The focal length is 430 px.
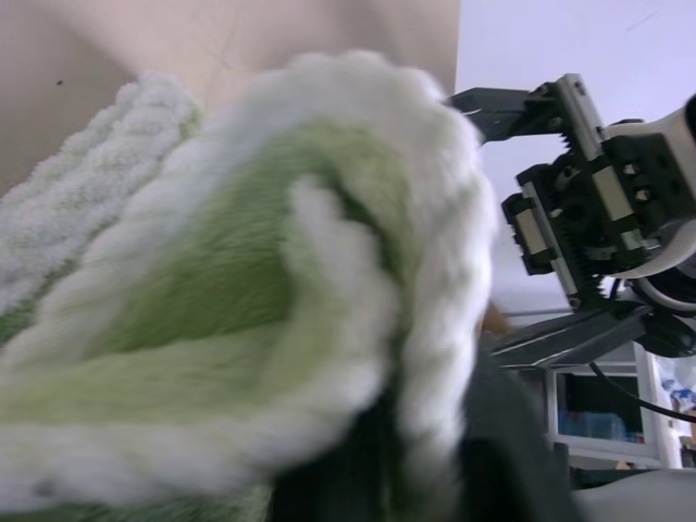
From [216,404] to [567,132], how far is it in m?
0.148

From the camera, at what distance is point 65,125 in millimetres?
113

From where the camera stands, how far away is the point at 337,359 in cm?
6.7

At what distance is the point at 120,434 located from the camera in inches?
2.50

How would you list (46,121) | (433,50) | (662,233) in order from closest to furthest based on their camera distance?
(46,121) → (662,233) → (433,50)

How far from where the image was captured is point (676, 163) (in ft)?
0.455

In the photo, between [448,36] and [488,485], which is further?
[448,36]

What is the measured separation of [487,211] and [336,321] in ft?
0.098

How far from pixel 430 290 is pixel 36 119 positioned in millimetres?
110

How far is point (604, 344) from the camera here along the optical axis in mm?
135

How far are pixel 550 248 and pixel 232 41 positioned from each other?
15.3 centimetres

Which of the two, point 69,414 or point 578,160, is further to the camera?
point 578,160

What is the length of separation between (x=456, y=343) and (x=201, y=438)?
0.136ft

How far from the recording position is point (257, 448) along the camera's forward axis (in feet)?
0.209

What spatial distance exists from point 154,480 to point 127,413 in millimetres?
11

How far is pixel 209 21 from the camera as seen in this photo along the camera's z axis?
0.168 meters

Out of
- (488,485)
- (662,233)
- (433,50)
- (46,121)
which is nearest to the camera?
(488,485)

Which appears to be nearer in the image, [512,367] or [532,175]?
[512,367]

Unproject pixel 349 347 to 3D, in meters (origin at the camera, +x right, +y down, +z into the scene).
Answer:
(0.000, 0.013, 0.068)

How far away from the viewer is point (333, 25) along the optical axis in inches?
9.14

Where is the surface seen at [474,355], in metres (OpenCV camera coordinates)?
(0.020, 0.015, 0.068)

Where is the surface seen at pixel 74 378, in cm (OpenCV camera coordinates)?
(-4.8, 2.0, 7.4)

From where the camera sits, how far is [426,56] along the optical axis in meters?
0.311
